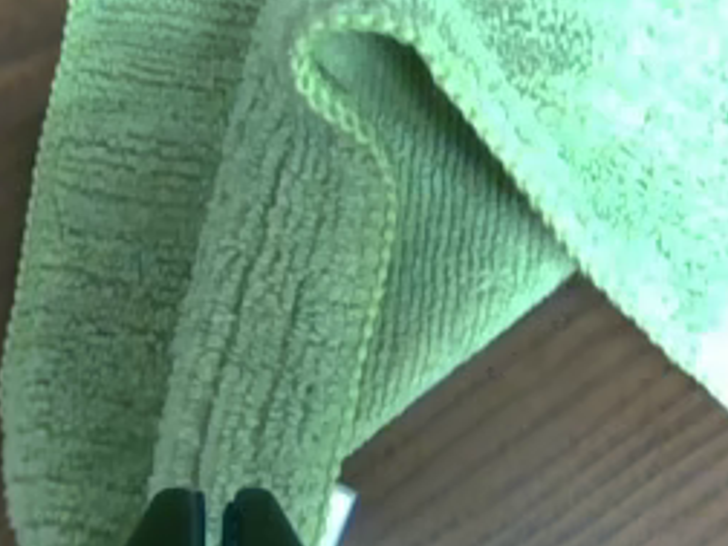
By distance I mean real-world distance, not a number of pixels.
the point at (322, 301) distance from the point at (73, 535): 54 millimetres
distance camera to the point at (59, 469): 146 millimetres
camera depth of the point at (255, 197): 143 millimetres
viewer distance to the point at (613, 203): 150 millimetres
